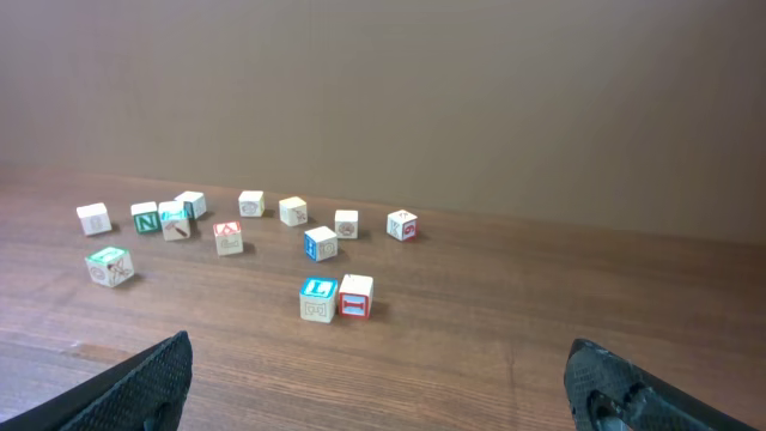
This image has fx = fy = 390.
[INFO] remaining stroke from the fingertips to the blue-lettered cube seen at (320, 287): 9.6 inches.
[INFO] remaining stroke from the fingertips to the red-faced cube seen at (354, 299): 9.4 inches.
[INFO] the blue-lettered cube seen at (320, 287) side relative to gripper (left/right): Left.
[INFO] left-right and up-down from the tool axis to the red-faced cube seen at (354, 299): 1.0 inches left, 6.3 inches down.
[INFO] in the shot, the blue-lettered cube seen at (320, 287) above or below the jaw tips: Above.
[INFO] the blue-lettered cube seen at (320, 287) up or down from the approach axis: Down.
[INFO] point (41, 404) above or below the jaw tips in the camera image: Below.
